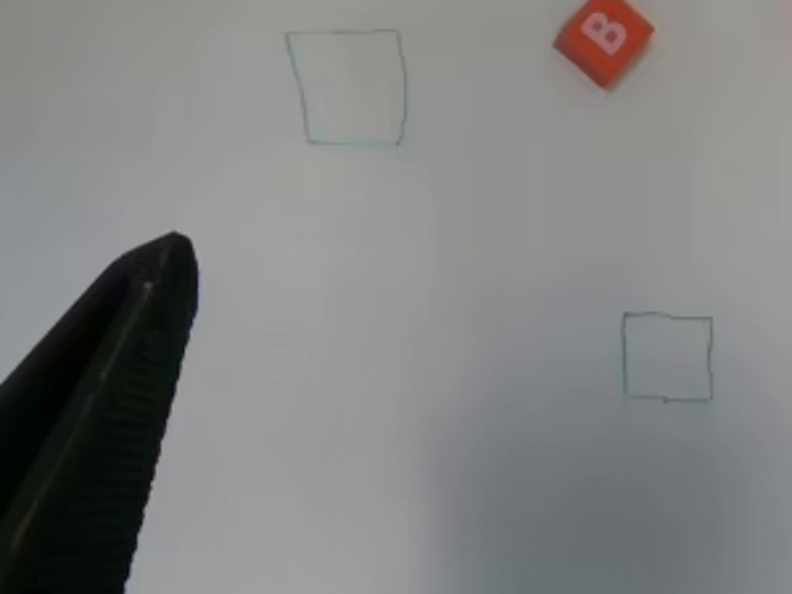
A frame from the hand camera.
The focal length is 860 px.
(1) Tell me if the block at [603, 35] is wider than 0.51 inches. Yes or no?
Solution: yes
